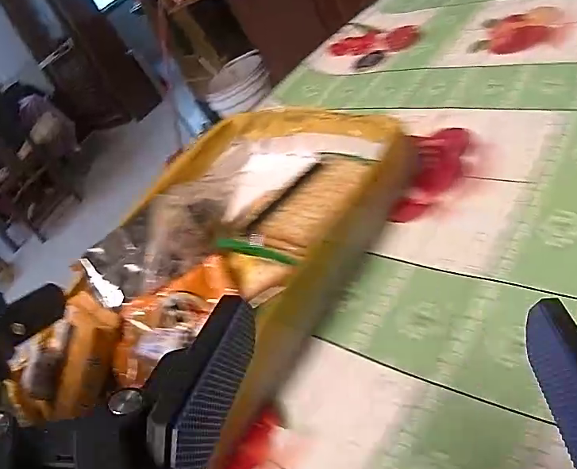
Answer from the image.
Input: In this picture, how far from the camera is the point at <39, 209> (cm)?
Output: 323.5
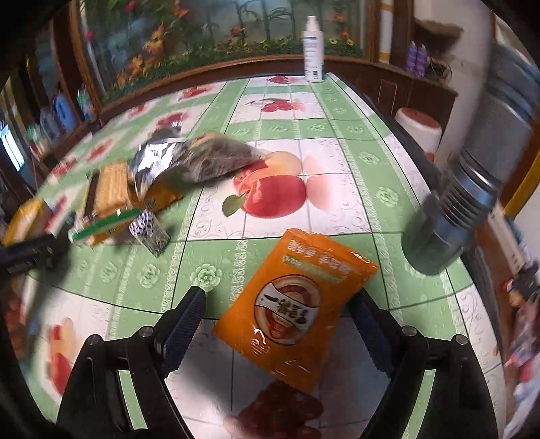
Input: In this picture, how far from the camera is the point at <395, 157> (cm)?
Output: 19.3
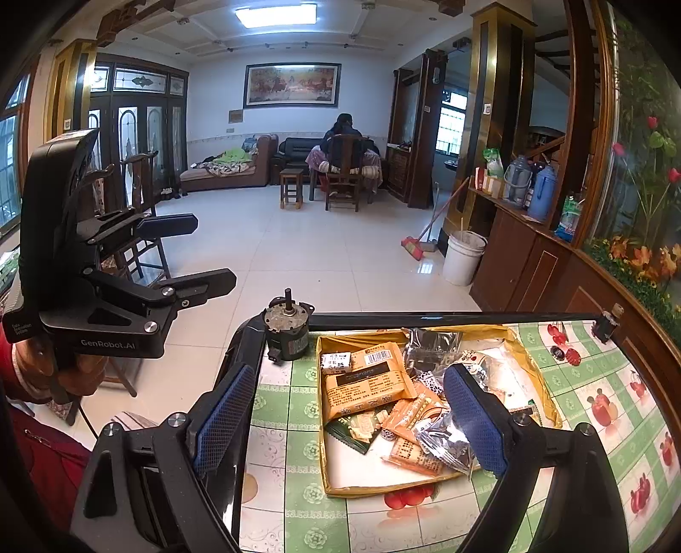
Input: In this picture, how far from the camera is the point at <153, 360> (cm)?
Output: 110.2
